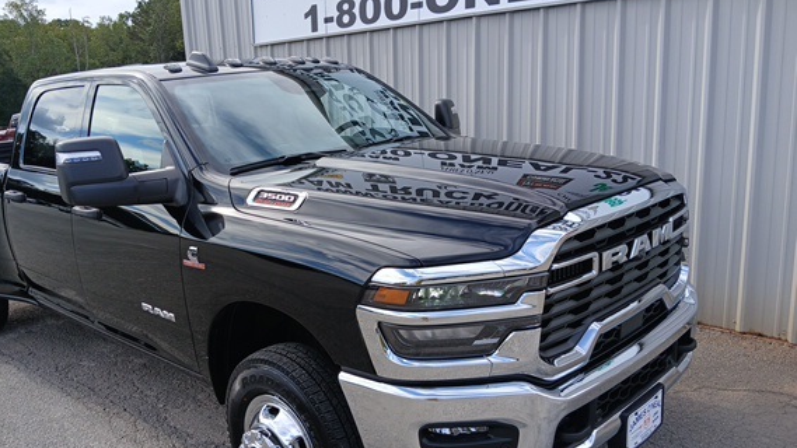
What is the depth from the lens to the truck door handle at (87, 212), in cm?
359.7
